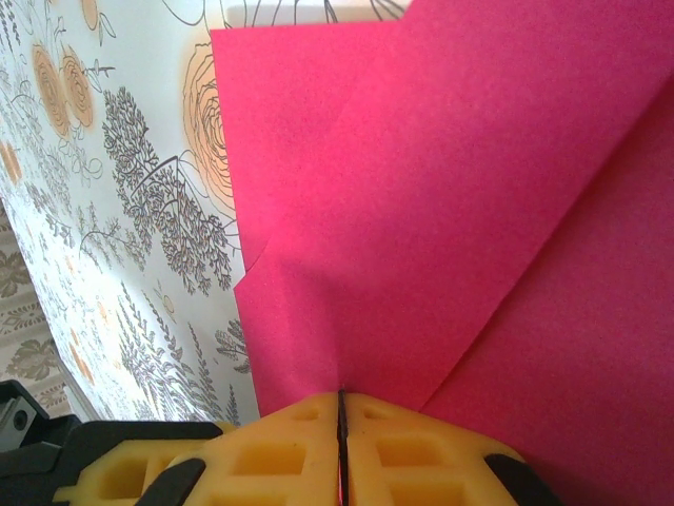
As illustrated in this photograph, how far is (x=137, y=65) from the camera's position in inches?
4.55

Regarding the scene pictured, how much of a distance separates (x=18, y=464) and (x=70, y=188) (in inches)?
6.27

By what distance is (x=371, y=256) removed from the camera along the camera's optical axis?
7.2 centimetres

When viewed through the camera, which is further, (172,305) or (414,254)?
(172,305)

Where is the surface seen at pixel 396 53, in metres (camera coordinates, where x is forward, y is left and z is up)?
(0.056, -0.008, 0.027)

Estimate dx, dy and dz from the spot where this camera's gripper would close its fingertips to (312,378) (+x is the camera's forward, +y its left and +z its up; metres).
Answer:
(0.005, 0.008, 0.005)

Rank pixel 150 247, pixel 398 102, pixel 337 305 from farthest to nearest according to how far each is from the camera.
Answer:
pixel 150 247, pixel 337 305, pixel 398 102

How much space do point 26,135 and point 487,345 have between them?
0.994ft

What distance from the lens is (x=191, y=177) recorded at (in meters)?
0.113

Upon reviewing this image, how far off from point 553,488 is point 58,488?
10.7 centimetres

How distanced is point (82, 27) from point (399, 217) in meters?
0.138

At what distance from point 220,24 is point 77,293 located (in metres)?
0.286

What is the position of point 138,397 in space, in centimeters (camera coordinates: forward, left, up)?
(26.0, 12.9, -9.3)

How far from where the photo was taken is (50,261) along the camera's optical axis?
1.129 ft

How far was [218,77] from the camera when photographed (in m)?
0.088

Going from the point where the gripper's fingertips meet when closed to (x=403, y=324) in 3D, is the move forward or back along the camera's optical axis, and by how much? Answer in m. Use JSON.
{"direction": "back", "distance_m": 0.021}

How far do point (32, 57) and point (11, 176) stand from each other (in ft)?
0.722

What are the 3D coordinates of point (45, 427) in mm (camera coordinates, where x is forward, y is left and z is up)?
(136, 99, -59)

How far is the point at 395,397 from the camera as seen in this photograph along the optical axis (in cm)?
8.0

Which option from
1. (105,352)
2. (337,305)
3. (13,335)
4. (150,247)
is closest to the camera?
(337,305)

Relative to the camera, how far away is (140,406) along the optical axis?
26.3 cm

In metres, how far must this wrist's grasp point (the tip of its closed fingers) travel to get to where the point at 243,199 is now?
0.053

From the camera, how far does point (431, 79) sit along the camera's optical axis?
0.054 metres

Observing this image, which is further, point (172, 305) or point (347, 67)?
point (172, 305)

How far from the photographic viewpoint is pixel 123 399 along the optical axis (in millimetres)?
299

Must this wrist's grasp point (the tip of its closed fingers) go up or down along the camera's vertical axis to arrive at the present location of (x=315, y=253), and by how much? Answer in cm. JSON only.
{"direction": "up", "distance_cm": 3.5}

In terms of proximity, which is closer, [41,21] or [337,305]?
[337,305]
